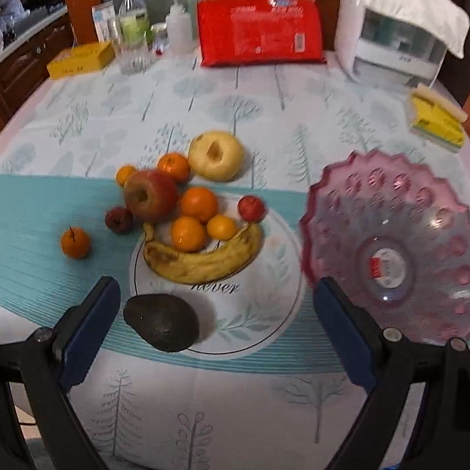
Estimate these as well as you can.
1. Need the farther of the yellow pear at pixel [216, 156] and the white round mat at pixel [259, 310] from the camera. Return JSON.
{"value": "yellow pear"}
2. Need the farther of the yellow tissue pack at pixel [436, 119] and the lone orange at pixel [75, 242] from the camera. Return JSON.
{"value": "yellow tissue pack"}
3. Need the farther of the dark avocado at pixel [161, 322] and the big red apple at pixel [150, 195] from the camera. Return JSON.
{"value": "big red apple"}
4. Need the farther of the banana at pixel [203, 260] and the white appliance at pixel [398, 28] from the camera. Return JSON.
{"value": "white appliance"}
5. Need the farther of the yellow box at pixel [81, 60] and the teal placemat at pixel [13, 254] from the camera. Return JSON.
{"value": "yellow box"}
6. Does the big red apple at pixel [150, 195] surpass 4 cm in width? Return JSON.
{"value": true}
